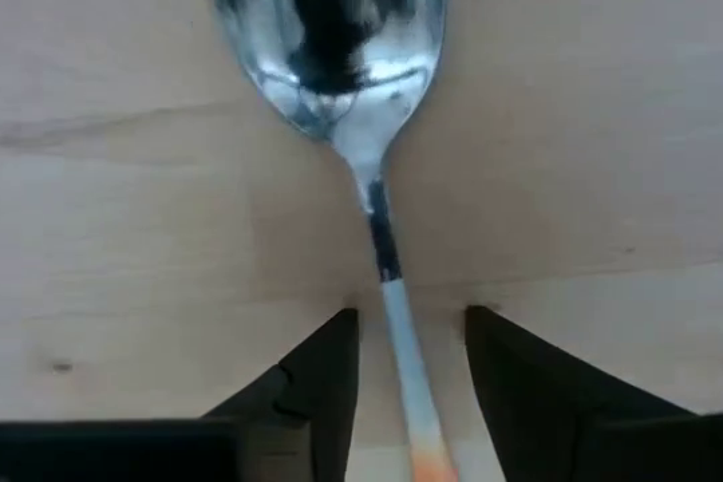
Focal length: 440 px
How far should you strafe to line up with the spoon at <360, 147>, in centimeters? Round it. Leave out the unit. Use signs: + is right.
-1

